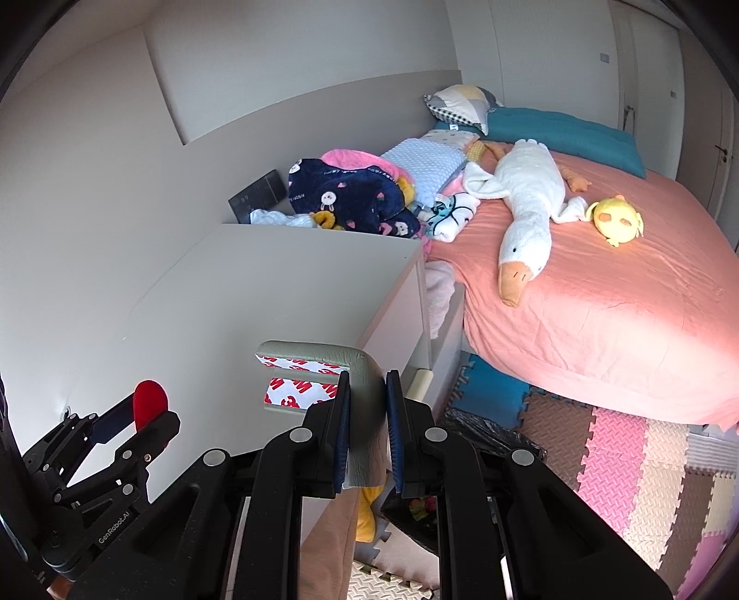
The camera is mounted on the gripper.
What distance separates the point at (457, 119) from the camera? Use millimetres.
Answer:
1354 mm.
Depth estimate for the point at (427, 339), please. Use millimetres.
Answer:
512 mm.
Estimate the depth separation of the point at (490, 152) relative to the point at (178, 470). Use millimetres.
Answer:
1058 mm.
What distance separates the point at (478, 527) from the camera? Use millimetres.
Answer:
42 mm.
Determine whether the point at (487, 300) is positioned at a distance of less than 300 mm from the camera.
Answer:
No.
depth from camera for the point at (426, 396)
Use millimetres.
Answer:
626 mm.
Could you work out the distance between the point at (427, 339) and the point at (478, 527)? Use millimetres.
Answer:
477 mm.
